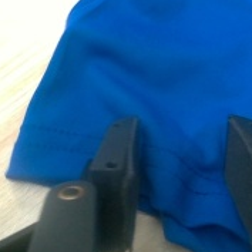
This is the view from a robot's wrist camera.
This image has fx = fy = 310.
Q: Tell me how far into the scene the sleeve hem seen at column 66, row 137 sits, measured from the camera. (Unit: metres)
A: 0.104 m
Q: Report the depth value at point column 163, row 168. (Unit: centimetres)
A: 9.6 cm
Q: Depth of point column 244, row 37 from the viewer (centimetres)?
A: 11.9 cm
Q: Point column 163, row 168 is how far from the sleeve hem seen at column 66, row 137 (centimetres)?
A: 3.3 cm
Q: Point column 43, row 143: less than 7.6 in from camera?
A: yes
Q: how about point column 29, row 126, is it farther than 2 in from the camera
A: yes
